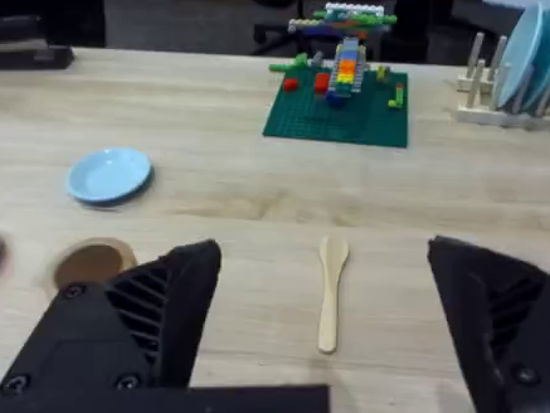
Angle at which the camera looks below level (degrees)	45
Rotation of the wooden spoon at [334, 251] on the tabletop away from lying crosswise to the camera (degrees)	84
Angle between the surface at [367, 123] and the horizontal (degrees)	1
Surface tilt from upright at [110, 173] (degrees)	87
